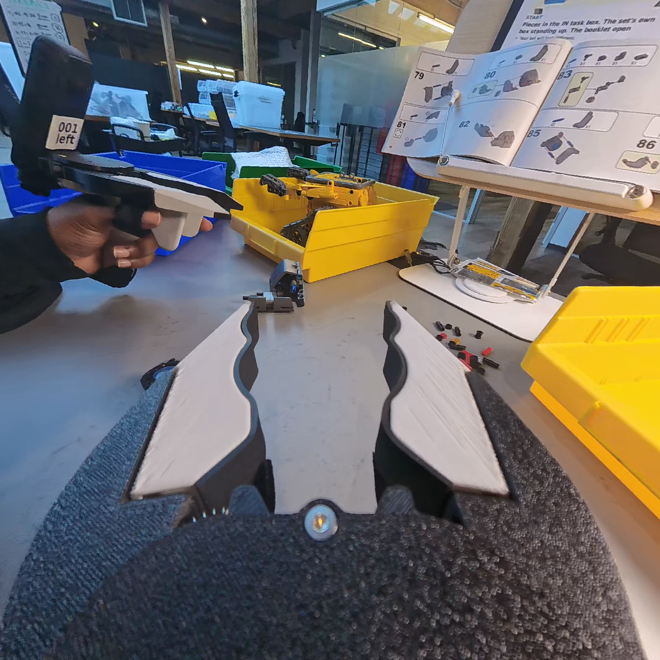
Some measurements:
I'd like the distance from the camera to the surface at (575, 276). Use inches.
102.7 inches

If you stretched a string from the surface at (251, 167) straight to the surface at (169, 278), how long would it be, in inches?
13.9 inches

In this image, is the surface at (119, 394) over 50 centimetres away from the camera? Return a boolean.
false

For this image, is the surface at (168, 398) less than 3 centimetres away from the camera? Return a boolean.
false

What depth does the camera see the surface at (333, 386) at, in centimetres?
26.1 centimetres

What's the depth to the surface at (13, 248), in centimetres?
27.1 centimetres

